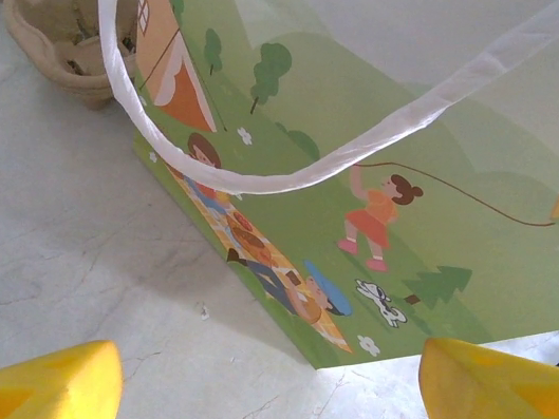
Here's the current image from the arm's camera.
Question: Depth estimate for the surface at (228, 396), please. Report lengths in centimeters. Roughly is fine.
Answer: 26 cm.

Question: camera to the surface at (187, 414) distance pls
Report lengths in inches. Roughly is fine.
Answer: 10 in.

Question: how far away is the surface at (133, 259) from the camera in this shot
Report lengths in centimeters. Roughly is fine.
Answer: 28 cm.

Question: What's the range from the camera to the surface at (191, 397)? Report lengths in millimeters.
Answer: 254 mm.

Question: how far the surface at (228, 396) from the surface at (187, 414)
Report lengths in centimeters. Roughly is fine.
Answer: 3 cm.

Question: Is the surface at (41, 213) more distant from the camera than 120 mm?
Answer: Yes.

